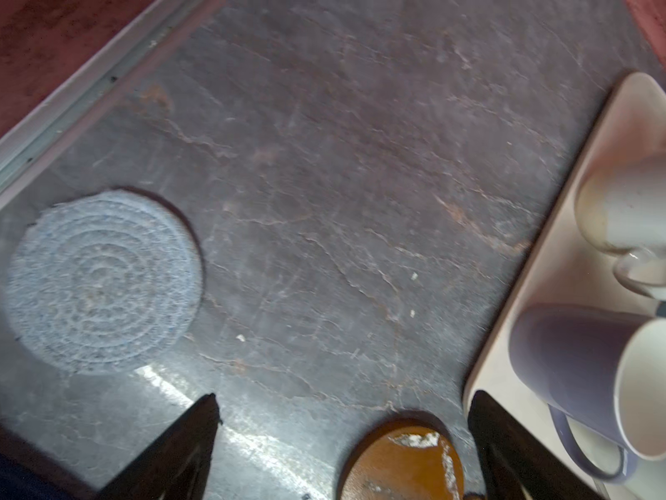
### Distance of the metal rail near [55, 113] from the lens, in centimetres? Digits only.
18.6

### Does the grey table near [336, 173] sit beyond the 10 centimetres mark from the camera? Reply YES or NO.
YES

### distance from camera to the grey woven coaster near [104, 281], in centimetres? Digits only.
18.2

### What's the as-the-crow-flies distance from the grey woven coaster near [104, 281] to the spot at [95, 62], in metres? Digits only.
0.136

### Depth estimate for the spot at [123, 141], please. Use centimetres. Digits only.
19.0

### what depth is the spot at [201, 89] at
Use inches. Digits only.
7.8

